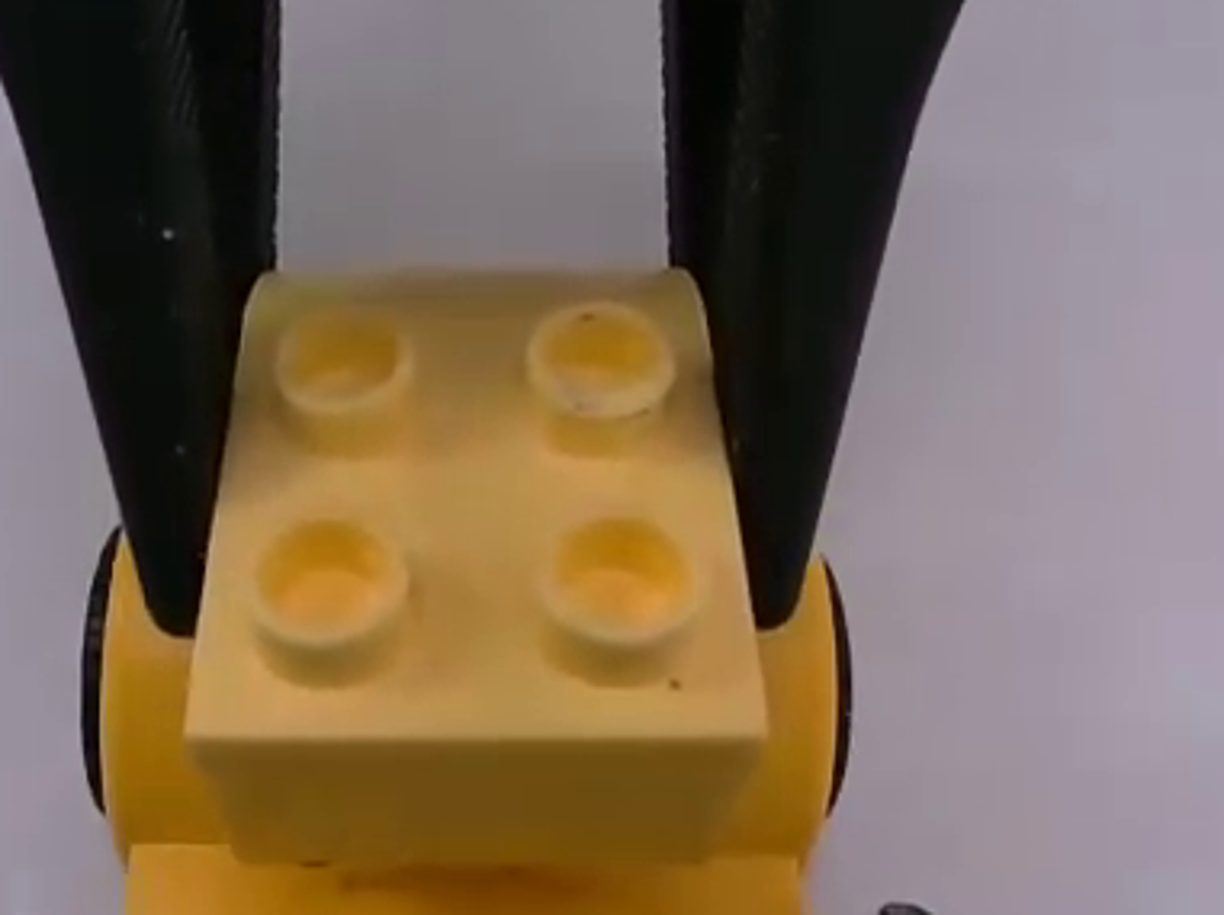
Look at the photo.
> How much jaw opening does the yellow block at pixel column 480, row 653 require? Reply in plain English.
Edge to edge, the yellow block at pixel column 480, row 653 spans 3.2 centimetres.
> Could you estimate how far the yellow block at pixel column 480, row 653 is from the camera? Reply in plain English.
From the look of it, the yellow block at pixel column 480, row 653 is 7.2 centimetres from the camera.
